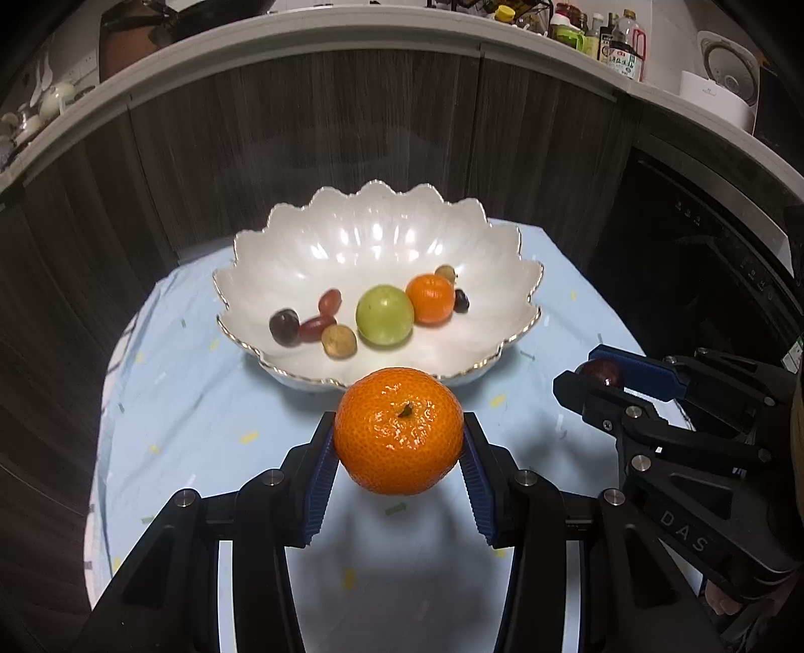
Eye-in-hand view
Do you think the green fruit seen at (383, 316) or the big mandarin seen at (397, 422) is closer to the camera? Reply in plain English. Comparing the green fruit seen at (383, 316) and the big mandarin seen at (397, 422), the smaller distance from the camera belongs to the big mandarin.
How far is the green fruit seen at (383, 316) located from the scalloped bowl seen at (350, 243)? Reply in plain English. The straight-line distance between the green fruit seen at (383, 316) and the scalloped bowl seen at (350, 243) is 15.0 cm.
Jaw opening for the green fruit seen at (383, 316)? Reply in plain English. Width-wise, the green fruit seen at (383, 316) comes in at 4.6 cm.
